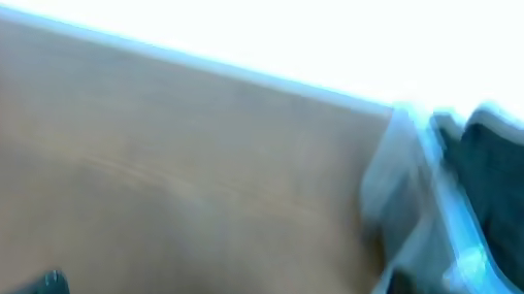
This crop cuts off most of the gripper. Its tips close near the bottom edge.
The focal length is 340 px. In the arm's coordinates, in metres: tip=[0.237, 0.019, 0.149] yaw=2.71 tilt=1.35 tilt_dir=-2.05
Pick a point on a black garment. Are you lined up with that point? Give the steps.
Black garment: at (509, 166)
Going straight down, the gripper lands: below the image
Error right in the image ≈ 0.206 m
Error up in the image ≈ 0.126 m
Image right, in the arm's axes = (cos(yaw), sin(yaw)) = (cos(2.71), sin(2.71)) = (-0.908, 0.418)
Image up, in the arm's axes = (-sin(yaw), cos(yaw)) = (-0.418, -0.908)
Move = error right * image right + error up * image up = 0.206 * (-0.908, 0.418) + 0.126 * (-0.418, -0.908) = (-0.240, -0.028) m
Goal = tip + move = (0.237, 0.019) + (-0.240, -0.028) = (-0.003, -0.009) m
Distance to move = sqrt((-0.240)^2 + (-0.028)^2) = 0.242 m
Lined up (within 0.02 m)? 0.242 >= 0.02, so no
